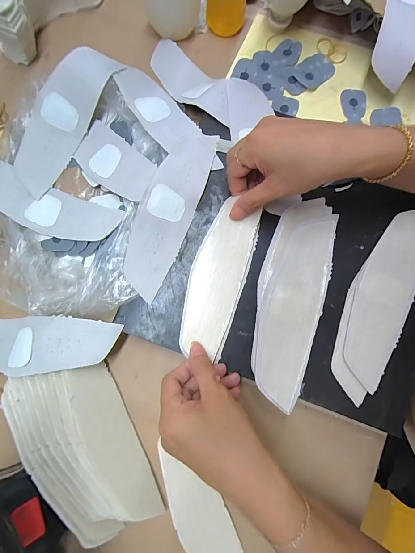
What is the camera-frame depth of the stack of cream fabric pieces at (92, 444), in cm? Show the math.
Edges: (38, 374), (108, 541)
True size across the line of sight ≈ 17.4 cm
Apparent size = √((108 - 38)² + (541 - 374)²) = 181 px
Focal length ≈ 290 px
Distance from the camera = focal length · true size / apparent size = 290 · 17.4 / 181 = 27.9 cm
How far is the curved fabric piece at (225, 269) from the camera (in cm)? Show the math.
Edges: (235, 197), (184, 354)
True size across the line of sight ≈ 17.1 cm
Apparent size = √((235 - 184)² + (354 - 197)²) = 165 px
Distance from the camera = focal length · true size / apparent size = 290 · 17.1 / 165 = 30.1 cm
